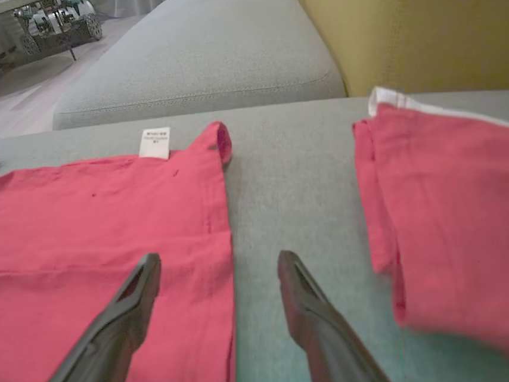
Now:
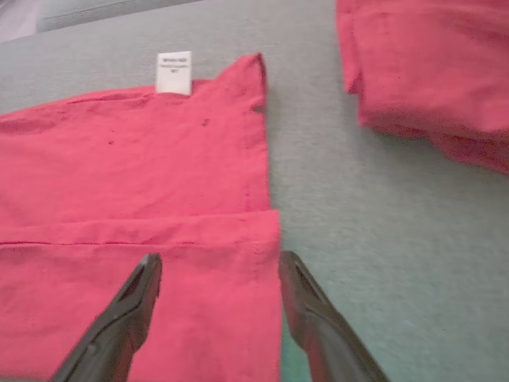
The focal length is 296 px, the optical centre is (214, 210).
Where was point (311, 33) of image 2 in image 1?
[324, 165]
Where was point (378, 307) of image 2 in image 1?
out of view
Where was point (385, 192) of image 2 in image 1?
out of view
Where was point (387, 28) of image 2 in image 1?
[424, 195]
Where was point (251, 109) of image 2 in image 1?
moved
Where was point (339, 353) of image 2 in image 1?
on the gripper
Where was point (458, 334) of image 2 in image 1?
out of view
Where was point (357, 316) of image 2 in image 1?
out of view
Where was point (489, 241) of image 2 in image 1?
out of view
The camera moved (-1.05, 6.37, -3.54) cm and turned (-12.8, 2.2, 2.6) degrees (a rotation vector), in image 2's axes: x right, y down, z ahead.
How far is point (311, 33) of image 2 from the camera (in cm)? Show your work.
Match in image 1: (324, 165)
Lens distortion: small
With the camera's turn undone = (324, 165) rotated by (12.8, -2.2, -2.6) degrees = (314, 90)
Shift in y = 90 - 33 = 57 px
Pixels from centre = 90 - 210 = -120 px
Depth = (focal length · move down - pixels from centre · move ahead) / shift = (296 · 6.37 - (-120) · (-3.54)) / 57 = (1885.52 - 424.8) / 57 = 1460.72 / 57 = 25.6 cm
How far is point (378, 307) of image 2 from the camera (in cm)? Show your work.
Match in image 1: out of view, so can't triangulate
Depth ≈ 13.9 cm
